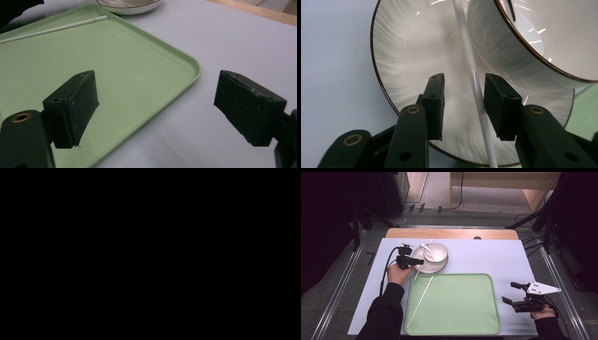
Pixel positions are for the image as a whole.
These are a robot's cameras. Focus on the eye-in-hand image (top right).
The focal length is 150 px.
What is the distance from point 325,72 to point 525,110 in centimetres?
13.4

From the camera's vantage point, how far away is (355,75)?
116 mm

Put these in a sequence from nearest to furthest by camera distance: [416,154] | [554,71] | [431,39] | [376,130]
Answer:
[416,154], [554,71], [376,130], [431,39]

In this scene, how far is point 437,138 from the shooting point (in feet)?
0.25

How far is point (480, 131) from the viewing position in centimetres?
11.9

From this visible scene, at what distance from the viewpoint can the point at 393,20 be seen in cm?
11.7

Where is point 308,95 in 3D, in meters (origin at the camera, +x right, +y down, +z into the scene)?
(-0.098, 0.008, 0.104)

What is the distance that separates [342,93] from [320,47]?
0.131 ft

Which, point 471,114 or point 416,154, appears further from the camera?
point 471,114

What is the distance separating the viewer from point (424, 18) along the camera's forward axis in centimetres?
13.8

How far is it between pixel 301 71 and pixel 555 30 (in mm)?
210

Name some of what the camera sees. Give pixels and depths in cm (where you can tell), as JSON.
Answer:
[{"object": "plate", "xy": [406, 52], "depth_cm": 12.4}, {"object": "chopstick", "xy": [469, 58]}, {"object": "bowl", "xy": [525, 38]}]

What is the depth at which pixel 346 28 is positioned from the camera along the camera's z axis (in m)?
0.12

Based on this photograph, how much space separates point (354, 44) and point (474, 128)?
118mm

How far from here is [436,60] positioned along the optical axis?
0.439 ft

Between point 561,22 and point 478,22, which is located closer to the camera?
point 478,22

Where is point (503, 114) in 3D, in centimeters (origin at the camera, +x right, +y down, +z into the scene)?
(2.6, 1.5, 7.4)

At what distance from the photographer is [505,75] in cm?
9.6
